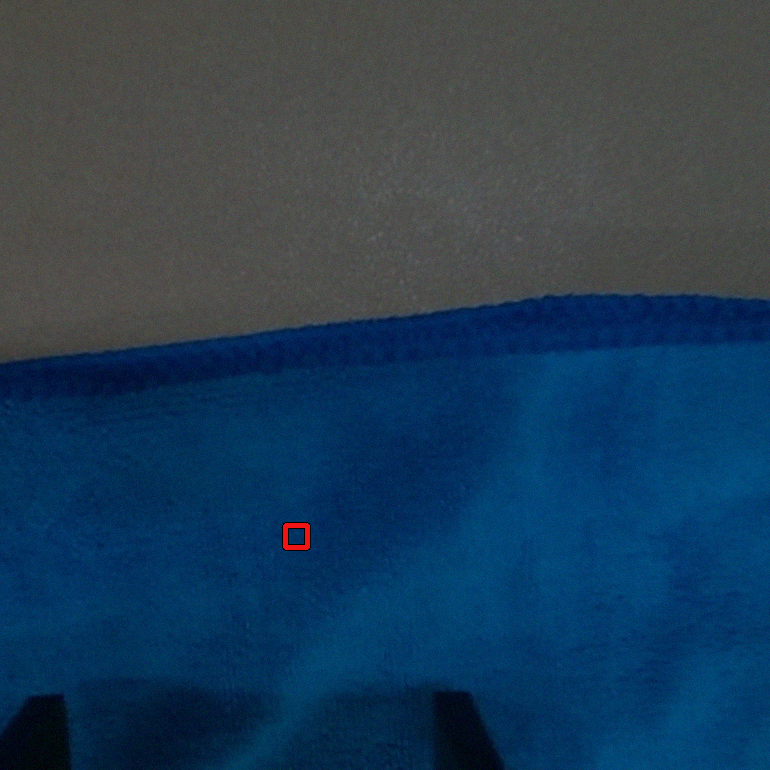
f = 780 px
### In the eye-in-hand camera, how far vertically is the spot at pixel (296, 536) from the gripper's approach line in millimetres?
42 mm up

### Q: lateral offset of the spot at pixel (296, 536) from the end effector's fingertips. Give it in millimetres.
10 mm to the right

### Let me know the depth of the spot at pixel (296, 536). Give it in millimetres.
About 150 mm

